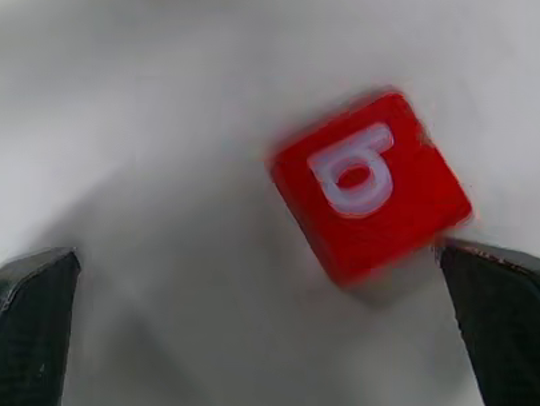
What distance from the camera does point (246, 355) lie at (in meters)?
0.103

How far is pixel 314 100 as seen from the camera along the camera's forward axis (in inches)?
4.61

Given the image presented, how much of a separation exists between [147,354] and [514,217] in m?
0.082

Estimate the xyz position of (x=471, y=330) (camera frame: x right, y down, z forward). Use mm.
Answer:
(34, 22, 91)

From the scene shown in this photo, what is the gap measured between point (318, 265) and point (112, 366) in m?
0.045

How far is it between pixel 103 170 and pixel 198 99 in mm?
25

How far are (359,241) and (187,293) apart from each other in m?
0.035

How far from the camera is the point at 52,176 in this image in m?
0.106

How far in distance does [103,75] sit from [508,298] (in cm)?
8.8

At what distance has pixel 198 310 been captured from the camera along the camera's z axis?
0.104 meters

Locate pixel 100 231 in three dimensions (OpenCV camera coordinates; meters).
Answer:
(-0.035, 0.006, 0.105)

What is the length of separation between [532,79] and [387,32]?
3.5cm

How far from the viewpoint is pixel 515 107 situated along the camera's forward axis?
0.124 metres

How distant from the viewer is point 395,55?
0.402ft

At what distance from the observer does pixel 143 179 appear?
0.109 metres

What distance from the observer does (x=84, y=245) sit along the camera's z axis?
4.09 inches

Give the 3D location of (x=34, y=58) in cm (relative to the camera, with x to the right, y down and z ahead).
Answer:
(-5.1, -3.1, 11.1)

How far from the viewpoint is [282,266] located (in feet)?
0.353
